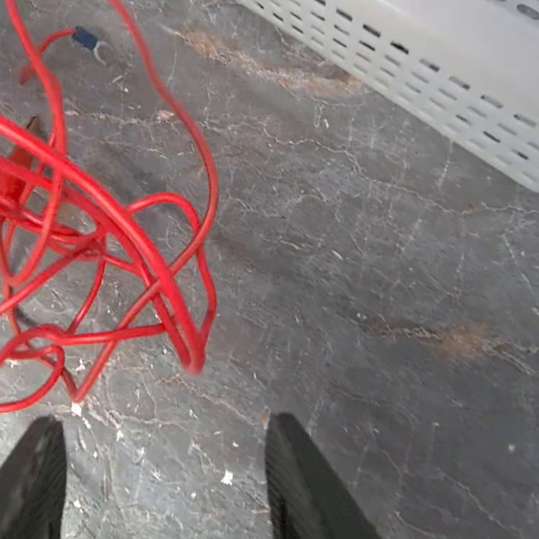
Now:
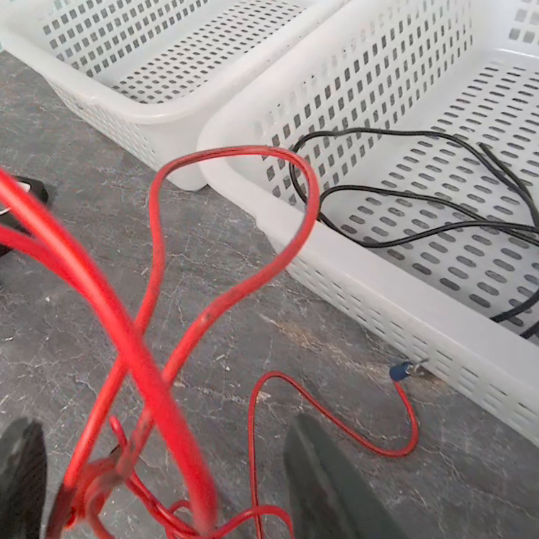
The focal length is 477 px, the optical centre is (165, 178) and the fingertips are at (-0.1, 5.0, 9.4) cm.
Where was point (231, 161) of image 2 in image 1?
out of view
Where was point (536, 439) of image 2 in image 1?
[447, 124]
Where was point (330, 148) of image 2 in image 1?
out of view
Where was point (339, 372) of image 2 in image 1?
[249, 82]
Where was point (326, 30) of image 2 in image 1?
out of view
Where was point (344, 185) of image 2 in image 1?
out of view
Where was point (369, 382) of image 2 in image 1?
[280, 90]
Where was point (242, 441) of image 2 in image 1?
[143, 162]
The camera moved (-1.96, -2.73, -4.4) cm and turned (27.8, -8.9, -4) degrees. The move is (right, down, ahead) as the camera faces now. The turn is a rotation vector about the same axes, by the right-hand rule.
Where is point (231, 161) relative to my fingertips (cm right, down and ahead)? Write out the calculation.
Match in image 1: out of view, so can't triangulate
Depth: about 24.3 cm
Right of the camera = (x - centre x) * depth / focal length = (231 - 165) * 24.3 / 477 = 3.4 cm
Down from the camera = (y - centre y) * depth / focal length = (161 - 178) * 24.3 / 477 = -0.9 cm
Offset = (right, down, depth) - fingertips = (3.4, -0.9, 24.3) - (-0.1, 5.0, 9.4) = (3.5, -5.9, 14.9) cm
Between the fingers? no
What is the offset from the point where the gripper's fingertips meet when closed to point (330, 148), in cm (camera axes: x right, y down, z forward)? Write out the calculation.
Match in image 1: out of view, so can't triangulate
Depth: about 31.0 cm
Right of the camera: about 10.7 cm
Down from the camera: about -1.8 cm
Offset = (right, down, depth) - fingertips = (10.7, -1.8, 31.0) - (-0.1, 5.0, 9.4) = (10.8, -6.8, 21.6) cm
Between the fingers? no
